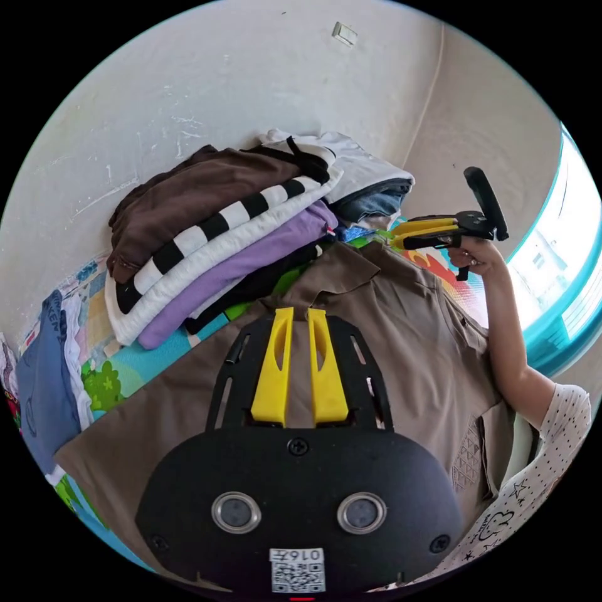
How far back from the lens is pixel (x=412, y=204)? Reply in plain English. The distance from the camera to pixel (x=412, y=204) is 46.5 inches.
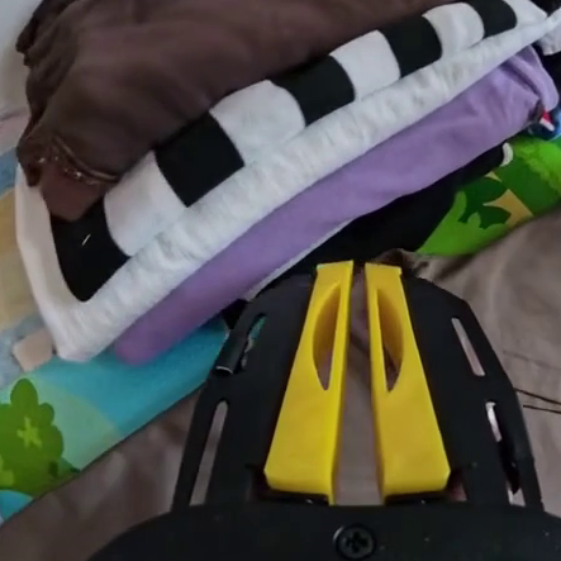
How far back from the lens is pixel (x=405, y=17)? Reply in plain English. The distance from the camera to pixel (x=405, y=17) is 6.8 inches.
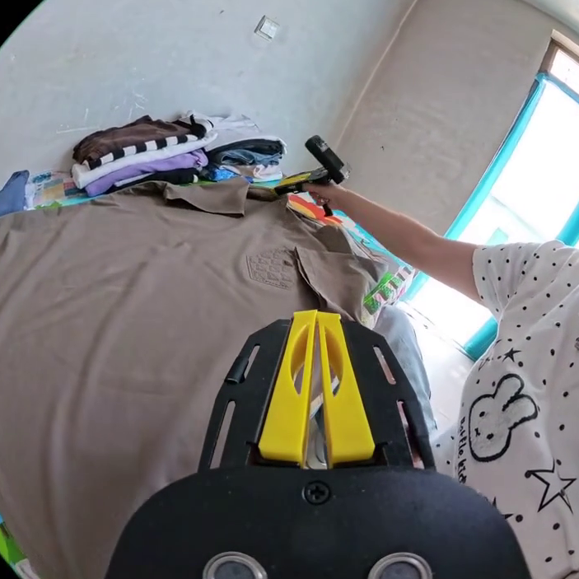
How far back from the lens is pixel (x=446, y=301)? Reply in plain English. The distance from the camera to pixel (x=446, y=301) is 67.4 inches.
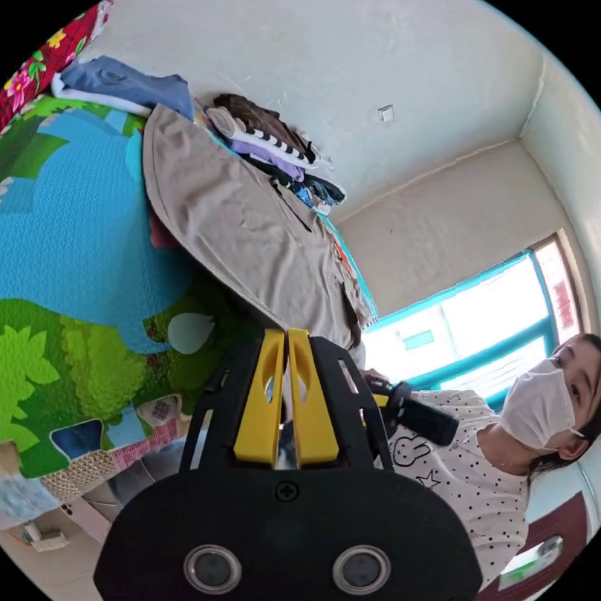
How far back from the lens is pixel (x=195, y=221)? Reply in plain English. The distance from the camera to pixel (x=195, y=221) is 12.0 inches.
